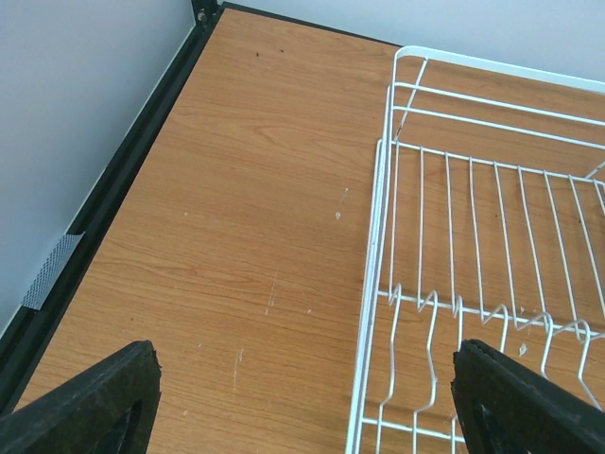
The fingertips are 25.1 cm off the table.
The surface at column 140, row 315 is 0.0 cm above the table.
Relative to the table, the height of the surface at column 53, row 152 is 3.3 cm.
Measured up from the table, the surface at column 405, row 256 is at 0.0 cm.
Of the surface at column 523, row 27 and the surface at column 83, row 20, the surface at column 83, row 20 is higher.
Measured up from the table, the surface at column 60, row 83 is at 7.4 cm.
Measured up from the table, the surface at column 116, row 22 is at 6.7 cm.
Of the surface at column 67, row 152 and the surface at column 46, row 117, the surface at column 46, row 117 is higher.
